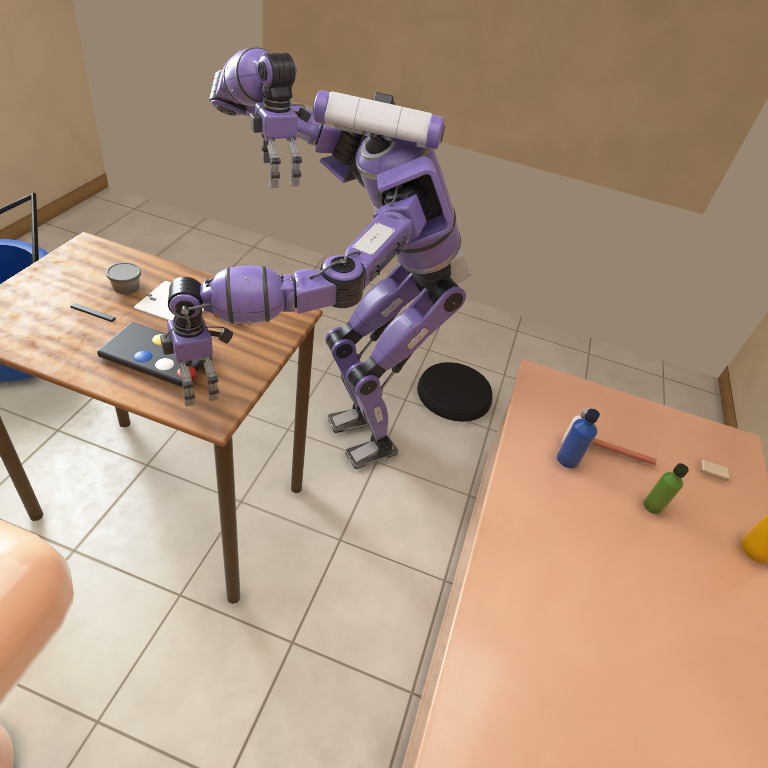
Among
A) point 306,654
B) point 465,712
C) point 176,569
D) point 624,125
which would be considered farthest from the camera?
point 624,125

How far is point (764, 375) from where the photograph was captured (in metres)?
2.687

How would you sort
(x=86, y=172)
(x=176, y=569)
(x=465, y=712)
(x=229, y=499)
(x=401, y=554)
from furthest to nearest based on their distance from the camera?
(x=86, y=172)
(x=401, y=554)
(x=176, y=569)
(x=229, y=499)
(x=465, y=712)

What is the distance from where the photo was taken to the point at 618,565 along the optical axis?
1.620 m

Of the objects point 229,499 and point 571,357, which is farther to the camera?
point 571,357

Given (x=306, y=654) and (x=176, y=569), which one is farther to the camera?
(x=176, y=569)

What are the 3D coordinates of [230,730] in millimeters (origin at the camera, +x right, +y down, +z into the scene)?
(-432, 975, 1658)

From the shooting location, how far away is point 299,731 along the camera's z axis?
1680mm

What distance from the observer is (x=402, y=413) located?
104.43 inches

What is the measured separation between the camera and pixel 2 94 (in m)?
2.836

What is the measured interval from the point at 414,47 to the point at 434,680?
4667 mm

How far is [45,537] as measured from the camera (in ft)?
6.531

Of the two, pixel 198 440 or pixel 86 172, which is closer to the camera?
pixel 198 440

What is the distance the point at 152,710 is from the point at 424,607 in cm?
87.6

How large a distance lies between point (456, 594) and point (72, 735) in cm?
111.8

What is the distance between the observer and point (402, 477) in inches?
94.13

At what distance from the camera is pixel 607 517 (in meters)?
1.734

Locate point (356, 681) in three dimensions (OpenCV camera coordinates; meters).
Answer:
(-0.084, 0.909, 1.800)

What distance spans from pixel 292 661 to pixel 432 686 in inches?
19.79

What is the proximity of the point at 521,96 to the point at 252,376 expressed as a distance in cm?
412.9

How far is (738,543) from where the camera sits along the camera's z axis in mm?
1734

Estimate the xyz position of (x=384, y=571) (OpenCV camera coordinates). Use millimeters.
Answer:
(2, 661, 2078)

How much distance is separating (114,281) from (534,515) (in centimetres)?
134.8
